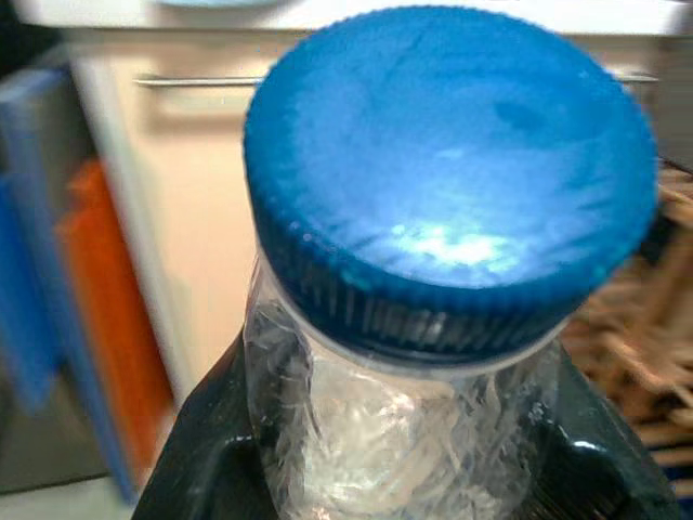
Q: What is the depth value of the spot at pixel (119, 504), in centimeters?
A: 80.8 cm
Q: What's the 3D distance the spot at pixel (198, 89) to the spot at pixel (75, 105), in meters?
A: 0.147 m
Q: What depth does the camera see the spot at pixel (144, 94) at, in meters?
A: 0.505 m
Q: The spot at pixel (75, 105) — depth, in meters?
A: 0.510 m
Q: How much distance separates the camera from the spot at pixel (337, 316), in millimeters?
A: 61 mm
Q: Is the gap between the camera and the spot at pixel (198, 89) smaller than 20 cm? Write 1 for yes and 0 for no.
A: 0
